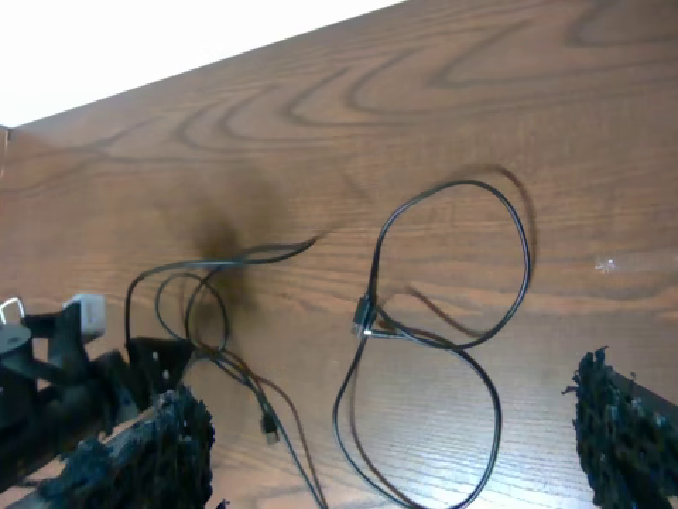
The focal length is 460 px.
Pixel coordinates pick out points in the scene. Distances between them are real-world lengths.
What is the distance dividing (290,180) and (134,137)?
1.082 feet

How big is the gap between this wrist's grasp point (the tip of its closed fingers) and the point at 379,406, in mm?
385

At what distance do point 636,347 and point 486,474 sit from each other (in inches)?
6.58

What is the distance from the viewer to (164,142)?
0.70 metres

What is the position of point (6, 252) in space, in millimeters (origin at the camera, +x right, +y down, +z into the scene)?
(-621, -4, 903)

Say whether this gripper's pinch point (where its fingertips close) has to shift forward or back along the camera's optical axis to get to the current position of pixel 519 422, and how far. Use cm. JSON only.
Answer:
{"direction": "forward", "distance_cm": 29.3}

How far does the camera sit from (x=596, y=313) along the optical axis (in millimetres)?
366

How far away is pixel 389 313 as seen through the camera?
1.534ft

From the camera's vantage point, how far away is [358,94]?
1.726 feet

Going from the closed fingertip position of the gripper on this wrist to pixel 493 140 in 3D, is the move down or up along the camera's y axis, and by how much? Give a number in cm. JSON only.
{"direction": "up", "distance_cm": 14.5}

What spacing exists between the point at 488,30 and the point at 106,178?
2.027ft

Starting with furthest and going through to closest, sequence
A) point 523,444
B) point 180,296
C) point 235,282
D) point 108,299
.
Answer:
point 108,299 → point 180,296 → point 235,282 → point 523,444

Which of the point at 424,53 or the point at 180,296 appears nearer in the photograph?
the point at 424,53

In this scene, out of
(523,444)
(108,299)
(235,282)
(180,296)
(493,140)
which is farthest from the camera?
(108,299)

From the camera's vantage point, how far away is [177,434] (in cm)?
8.8

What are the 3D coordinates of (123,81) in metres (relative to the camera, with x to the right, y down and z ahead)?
(-0.337, -0.273, 0.745)

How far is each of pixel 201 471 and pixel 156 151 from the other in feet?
2.25

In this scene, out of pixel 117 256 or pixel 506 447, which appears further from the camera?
pixel 117 256

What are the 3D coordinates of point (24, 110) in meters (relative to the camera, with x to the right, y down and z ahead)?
(-0.577, -0.265, 0.884)

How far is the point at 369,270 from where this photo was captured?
48.7 cm

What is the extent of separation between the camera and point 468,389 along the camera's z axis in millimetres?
415

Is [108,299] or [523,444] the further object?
[108,299]

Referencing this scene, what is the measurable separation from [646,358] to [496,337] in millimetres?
119

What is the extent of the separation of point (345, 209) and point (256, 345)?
0.635ft

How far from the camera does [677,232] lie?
34.3 cm

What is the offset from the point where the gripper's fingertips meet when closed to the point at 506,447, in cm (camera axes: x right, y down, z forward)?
(13.9, 13.4, 29.5)

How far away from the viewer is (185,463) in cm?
9.1
